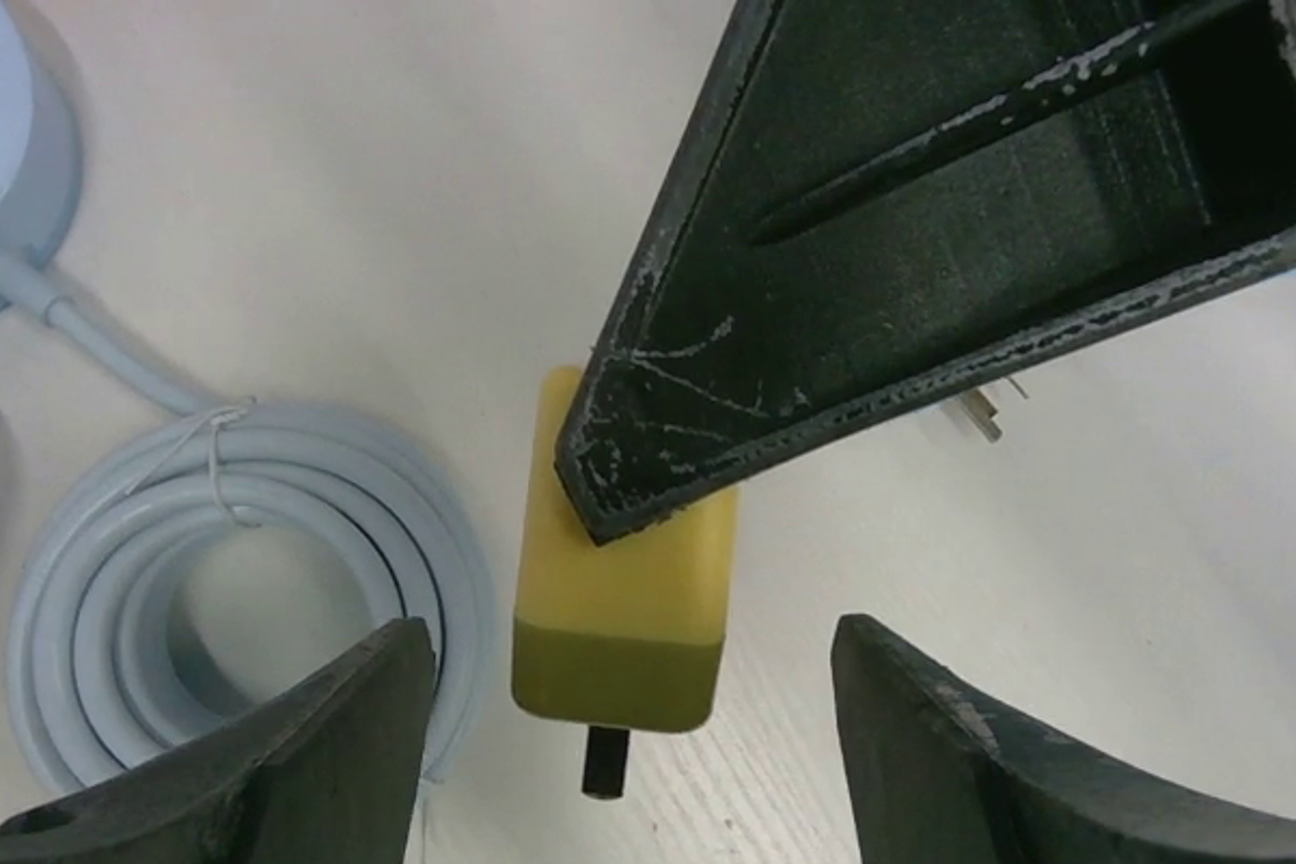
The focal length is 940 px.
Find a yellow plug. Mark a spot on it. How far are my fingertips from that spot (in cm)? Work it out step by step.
Where the fingertips would meet: at (632, 637), depth ≈ 14.9 cm
Yellow plug: at (626, 602), depth ≈ 11.4 cm
Forward = object depth − fingertip depth = 11.4 − 14.9 = -3.5 cm
Right of the fingertips ≈ 0.0 cm
Down from the fingertips ≈ -0.9 cm
Total distance = √(forward² + right² + down²) = √((-3.5)² + 0.0² + (-0.9)²) = 3.6 cm
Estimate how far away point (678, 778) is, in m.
0.253
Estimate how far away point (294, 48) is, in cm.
27.0
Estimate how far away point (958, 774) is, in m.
0.090
